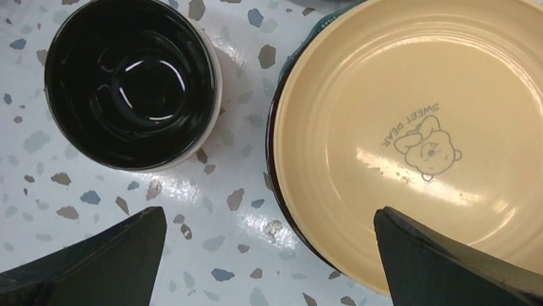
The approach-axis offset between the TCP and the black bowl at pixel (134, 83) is 5.9 inches.
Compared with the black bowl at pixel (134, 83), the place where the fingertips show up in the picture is lower.
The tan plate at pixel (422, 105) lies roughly 6.1 inches from the fingertips.
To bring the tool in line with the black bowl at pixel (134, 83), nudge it left.
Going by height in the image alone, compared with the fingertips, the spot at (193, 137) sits higher.
